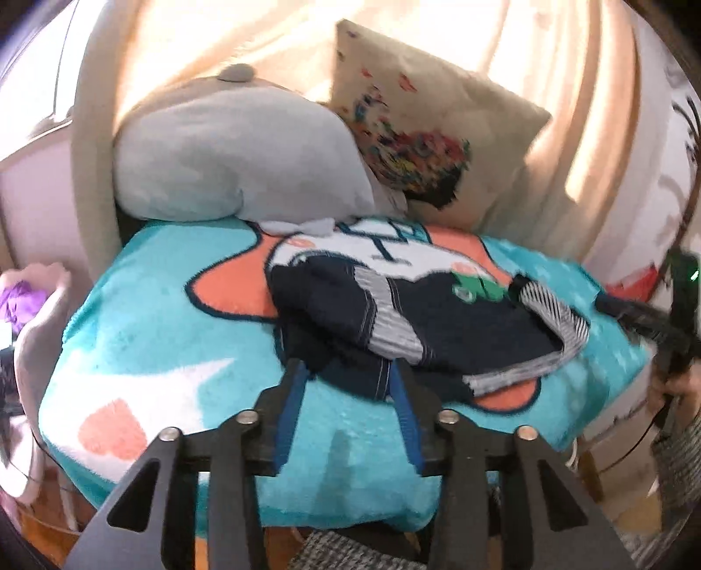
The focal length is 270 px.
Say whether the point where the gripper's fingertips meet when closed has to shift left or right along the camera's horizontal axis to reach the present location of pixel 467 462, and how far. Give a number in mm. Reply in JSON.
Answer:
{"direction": "right", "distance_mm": 31}

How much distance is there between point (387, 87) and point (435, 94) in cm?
6.7

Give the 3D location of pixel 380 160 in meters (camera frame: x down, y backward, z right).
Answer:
(-0.205, -0.375, 0.049)

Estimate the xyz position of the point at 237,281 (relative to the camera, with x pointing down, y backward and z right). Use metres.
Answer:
(-0.013, -0.254, -0.111)

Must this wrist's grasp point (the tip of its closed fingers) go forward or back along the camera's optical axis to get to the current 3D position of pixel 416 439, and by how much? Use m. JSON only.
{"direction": "back", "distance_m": 0.060}

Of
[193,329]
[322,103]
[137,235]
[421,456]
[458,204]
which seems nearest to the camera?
[421,456]

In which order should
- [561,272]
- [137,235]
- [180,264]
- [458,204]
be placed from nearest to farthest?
[180,264] < [137,235] < [458,204] < [561,272]

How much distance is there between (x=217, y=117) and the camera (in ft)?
0.805

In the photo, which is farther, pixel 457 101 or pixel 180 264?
pixel 457 101

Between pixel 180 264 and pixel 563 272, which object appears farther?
pixel 563 272

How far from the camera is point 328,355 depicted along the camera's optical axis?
19.9 centimetres

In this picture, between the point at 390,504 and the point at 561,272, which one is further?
the point at 561,272

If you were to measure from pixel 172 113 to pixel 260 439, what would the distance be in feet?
1.222

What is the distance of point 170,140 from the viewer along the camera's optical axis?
0.239m

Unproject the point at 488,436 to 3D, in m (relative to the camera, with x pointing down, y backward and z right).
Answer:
(0.044, -0.066, 0.043)

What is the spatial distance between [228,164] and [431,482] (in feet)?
1.222

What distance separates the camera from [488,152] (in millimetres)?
341

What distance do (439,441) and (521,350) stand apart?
9.15 inches

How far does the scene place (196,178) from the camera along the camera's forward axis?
0.274 m

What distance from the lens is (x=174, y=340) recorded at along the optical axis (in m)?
0.184

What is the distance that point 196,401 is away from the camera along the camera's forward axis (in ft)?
0.509

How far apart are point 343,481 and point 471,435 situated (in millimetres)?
115

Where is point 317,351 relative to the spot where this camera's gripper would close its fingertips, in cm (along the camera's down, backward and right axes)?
(0.8, -6.7, -2.3)

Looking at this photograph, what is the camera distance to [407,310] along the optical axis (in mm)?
243

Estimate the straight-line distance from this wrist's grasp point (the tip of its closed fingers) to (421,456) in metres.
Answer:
0.071

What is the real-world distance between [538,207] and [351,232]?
0.492m

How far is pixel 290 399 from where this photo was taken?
3.48 inches
